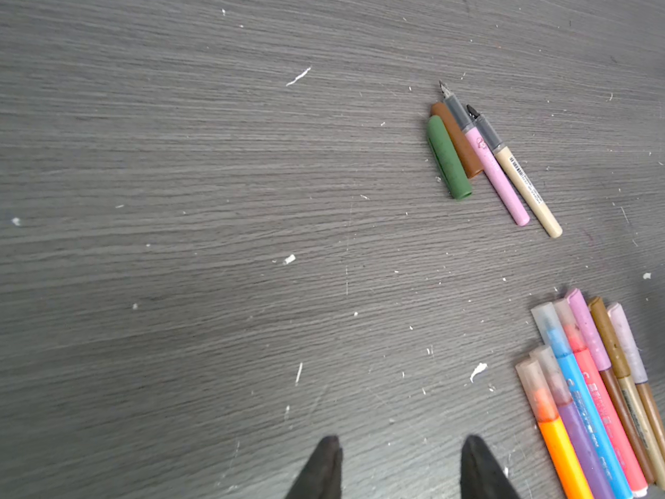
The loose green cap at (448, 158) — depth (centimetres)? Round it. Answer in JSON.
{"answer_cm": 24}
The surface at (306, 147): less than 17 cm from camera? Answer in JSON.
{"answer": false}
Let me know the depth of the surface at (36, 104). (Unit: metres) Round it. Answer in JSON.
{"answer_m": 0.20}
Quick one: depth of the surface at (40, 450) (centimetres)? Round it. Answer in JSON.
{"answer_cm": 16}
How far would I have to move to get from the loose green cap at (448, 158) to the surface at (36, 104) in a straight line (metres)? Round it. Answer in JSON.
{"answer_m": 0.22}
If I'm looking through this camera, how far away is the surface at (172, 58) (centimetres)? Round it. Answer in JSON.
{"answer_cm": 23}
